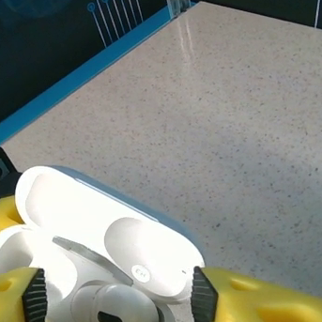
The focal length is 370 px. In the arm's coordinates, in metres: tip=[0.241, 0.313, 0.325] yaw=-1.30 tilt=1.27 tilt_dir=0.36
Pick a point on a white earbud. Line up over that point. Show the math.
White earbud: pixel (110, 309)
Going straight down, the gripper lands at: (123, 293)
Gap right in the image: about -0.003 m
Gap up in the image: about -0.003 m
Image right, in the arm's axes = (cos(yaw), sin(yaw)) = (cos(-1.30), sin(-1.30)) = (0.267, -0.964)
Image up, in the arm's axes = (-sin(yaw), cos(yaw)) = (0.964, 0.267)
Move = gap right * image right + gap up * image up = -0.003 * (0.267, -0.964) + (-0.003) * (0.964, 0.267) = (-0.004, 0.002) m
Target = tip + move = (0.241, 0.313) + (-0.004, 0.002) = (0.237, 0.315) m
Distance to move = sqrt((-0.004)^2 + 0.002^2) = 0.004 m
Lined up already (within 0.02 m)? 0.004 < 0.02, so yes
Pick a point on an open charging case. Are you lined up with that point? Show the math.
Open charging case: pixel (13, 253)
Going straight down, the gripper lands at: (123, 293)
Gap right in the image: about -0.033 m
Gap up in the image: about 0.016 m
Image right, in the arm's axes = (cos(yaw), sin(yaw)) = (cos(-1.30), sin(-1.30)) = (0.267, -0.964)
Image up, in the arm's axes = (-sin(yaw), cos(yaw)) = (0.964, 0.267)
Move = gap right * image right + gap up * image up = -0.033 * (0.267, -0.964) + 0.016 * (0.964, 0.267) = (0.007, 0.036) m
Target = tip + move = (0.241, 0.313) + (0.007, 0.036) = (0.248, 0.349) m
Distance to move = sqrt(0.007^2 + 0.036^2) = 0.037 m
Lined up (within 0.02 m)? 0.037 >= 0.02, so no
